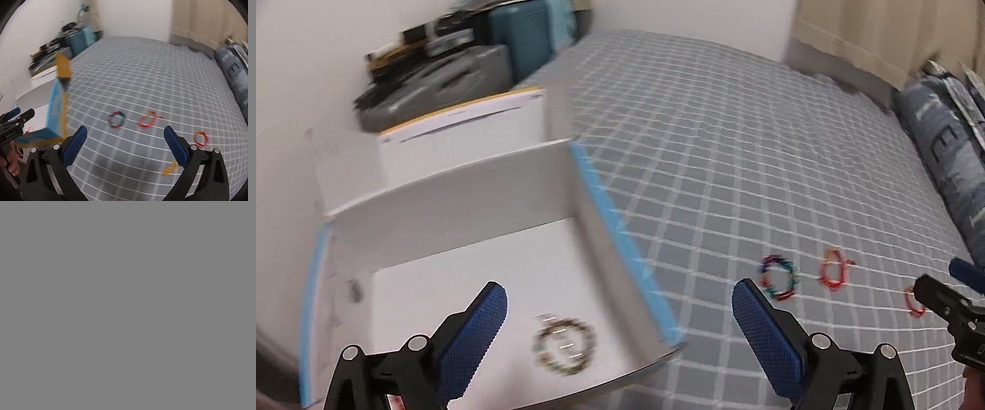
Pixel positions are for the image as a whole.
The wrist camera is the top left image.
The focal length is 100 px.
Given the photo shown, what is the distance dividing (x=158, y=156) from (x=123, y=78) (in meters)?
0.411

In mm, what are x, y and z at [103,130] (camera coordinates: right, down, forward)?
(-80, 101, 305)

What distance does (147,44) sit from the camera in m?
0.825

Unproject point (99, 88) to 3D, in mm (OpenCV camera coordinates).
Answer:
(-136, -63, 457)

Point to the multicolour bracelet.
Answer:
(117, 120)

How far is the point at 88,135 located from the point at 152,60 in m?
0.660

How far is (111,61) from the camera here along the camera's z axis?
2.170 ft

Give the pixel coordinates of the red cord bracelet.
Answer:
[147, 122]

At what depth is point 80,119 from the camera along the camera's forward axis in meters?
0.331

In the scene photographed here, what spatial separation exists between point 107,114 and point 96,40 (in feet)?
3.686

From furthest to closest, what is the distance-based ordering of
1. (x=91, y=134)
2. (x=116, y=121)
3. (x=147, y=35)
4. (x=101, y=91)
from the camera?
(x=147, y=35)
(x=101, y=91)
(x=116, y=121)
(x=91, y=134)

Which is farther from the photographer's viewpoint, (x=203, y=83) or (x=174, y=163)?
(x=203, y=83)

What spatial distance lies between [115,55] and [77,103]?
534 mm

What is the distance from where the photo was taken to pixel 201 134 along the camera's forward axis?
266 mm

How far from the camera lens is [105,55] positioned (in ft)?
2.413

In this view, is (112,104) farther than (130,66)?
No

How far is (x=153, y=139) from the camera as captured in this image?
0.279m

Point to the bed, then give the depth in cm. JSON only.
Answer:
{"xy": [147, 77], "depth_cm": 51.4}

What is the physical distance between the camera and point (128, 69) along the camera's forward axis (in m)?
0.576

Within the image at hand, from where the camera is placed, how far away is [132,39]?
89.5cm
